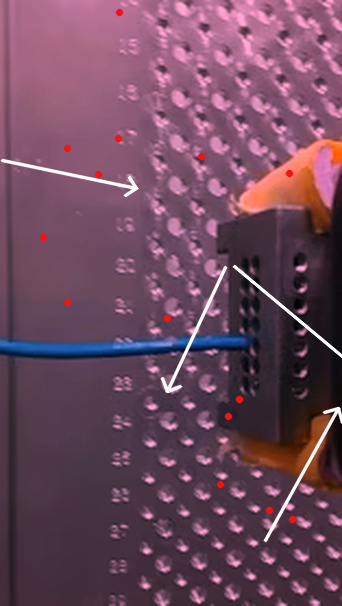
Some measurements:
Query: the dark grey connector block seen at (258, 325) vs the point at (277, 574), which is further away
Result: point at (277, 574)
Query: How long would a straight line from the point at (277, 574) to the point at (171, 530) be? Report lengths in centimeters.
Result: 7.0
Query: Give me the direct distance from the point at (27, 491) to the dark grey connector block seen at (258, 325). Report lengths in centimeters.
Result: 23.9
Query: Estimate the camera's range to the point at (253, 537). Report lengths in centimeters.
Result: 35.8
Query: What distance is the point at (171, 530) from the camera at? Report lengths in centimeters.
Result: 34.6
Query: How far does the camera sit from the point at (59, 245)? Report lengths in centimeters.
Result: 31.4
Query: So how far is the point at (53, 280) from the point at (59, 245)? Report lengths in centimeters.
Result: 1.7
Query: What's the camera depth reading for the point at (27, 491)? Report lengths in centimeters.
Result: 32.6
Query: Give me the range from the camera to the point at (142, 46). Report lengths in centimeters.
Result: 31.0
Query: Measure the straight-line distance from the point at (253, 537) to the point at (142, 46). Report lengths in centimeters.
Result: 25.9
